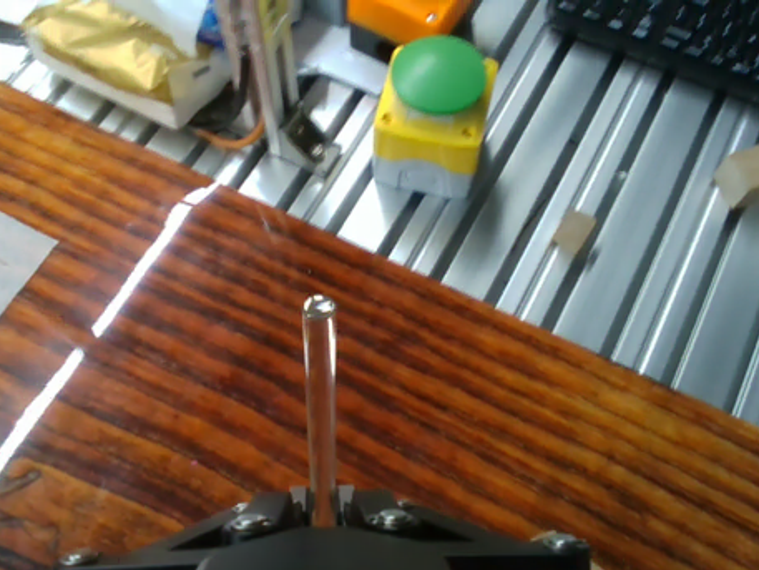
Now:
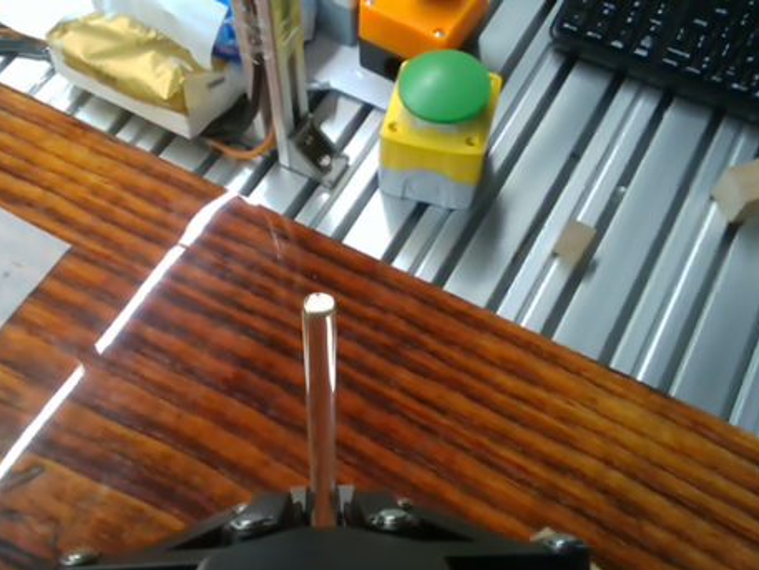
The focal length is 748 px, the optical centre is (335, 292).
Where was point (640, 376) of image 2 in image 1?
[642, 369]
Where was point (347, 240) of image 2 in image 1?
[342, 232]
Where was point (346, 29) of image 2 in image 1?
[334, 9]
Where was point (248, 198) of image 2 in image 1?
[239, 189]
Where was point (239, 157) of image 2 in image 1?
[229, 146]
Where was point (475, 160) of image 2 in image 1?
[472, 151]
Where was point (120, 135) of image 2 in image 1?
[104, 124]
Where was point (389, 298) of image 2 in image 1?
[386, 292]
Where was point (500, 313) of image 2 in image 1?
[500, 306]
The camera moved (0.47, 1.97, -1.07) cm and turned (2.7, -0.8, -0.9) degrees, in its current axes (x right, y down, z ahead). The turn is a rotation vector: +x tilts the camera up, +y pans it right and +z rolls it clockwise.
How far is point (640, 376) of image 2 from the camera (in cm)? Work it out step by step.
In image 1: (642, 369)
Lens distortion: small
Corrected for the turn = (642, 369) rotated by (-2.7, 0.8, 0.9) degrees = (655, 410)
Shift in y = 410 - 376 = 34 px
Pixels from centre = 410 - 292 = 118 px
Depth = (focal length * move down - pixels from centre * move ahead) / shift = (748 * 1.97 - 118 * (-1.07)) / 34 = (1473.56 - (-126.26)) / 34 = 1599.82 / 34 = 47.1 cm
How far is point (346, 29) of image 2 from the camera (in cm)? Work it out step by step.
In image 1: (334, 9)
Lens distortion: small
Corrected for the turn = (334, 9) rotated by (-2.7, 0.8, 0.9) degrees = (348, 49)
Shift in y = 49 - 29 = 20 px
Pixels from centre = 49 - 292 = -243 px
Depth = (focal length * move down - pixels from centre * move ahead) / shift = (748 * 1.97 - (-243) * (-1.07)) / 20 = (1473.56 - 260.01) / 20 = 1213.55 / 20 = 60.7 cm
